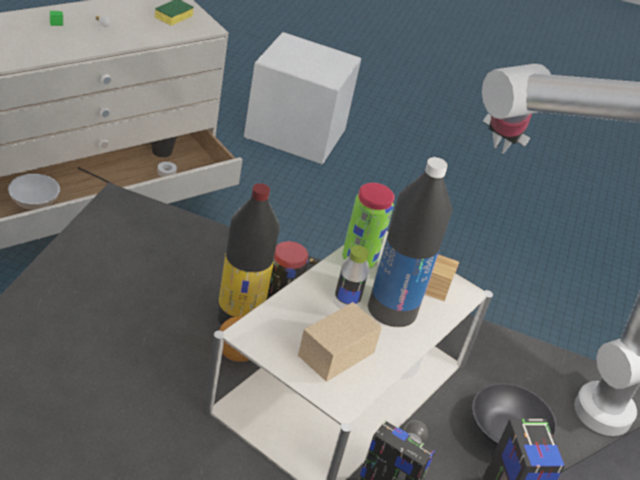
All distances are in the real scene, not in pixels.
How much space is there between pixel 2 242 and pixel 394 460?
60.94 inches

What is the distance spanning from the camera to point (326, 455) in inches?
64.58

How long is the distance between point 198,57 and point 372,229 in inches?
54.31

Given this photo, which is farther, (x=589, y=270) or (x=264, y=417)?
(x=589, y=270)

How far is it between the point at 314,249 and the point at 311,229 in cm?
9.9

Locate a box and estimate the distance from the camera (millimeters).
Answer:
(339, 341), 1501 millimeters

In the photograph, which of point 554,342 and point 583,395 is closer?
point 583,395

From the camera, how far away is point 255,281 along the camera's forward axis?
5.748 ft

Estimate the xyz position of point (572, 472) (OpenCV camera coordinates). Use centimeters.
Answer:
(44.2, 40.7, 169.7)

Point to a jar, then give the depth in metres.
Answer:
(369,221), 1.661 metres

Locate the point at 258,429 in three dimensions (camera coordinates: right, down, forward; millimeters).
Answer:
(-105, 324, 1657)

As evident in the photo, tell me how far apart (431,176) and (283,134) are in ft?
6.475

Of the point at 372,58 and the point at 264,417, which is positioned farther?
the point at 372,58

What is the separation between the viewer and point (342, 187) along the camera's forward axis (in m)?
3.344

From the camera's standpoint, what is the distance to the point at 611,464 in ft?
5.666

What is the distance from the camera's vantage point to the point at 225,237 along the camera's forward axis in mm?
2038

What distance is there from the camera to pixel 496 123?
5.766ft

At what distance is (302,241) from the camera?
308.4 centimetres

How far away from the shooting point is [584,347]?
2.932 metres
